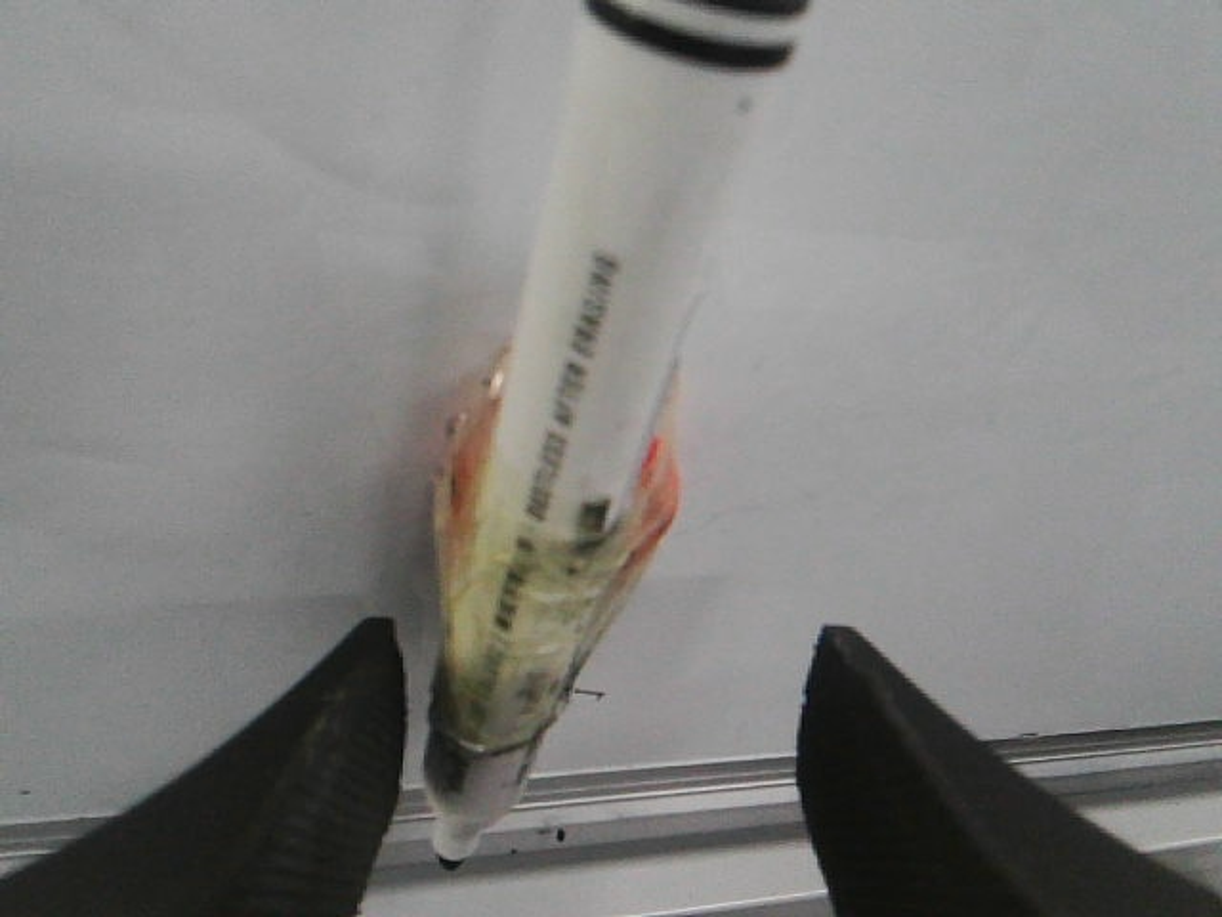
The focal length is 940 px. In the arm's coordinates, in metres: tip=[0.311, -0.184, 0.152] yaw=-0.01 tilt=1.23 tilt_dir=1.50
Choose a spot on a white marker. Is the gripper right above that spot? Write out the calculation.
White marker: pixel (669, 81)
Going straight down, the gripper lands at: (609, 688)
Gap right in the image ≈ -0.012 m (measured parallel to the ground, though from here the point appears right of the landing spot)
Gap up in the image ≈ 0.005 m
Image right, in the arm's axes = (cos(yaw), sin(yaw)) = (cos(-0.01), sin(-0.01)) = (1.000, -0.010)
Image up, in the arm's axes = (-sin(yaw), cos(yaw)) = (0.010, 1.000)
Move = gap right × image right + gap up × image up = -0.012 × (1.000, -0.010) + 0.005 × (0.010, 1.000) = (-0.012, 0.005) m
Target = tip + move = (0.311, -0.184) + (-0.012, 0.005) = (0.299, -0.179) m
Distance to move = √((-0.012)² + 0.005²) = 0.013 m
Lined up (within 0.02 m)? 0.013 < 0.02, so yes
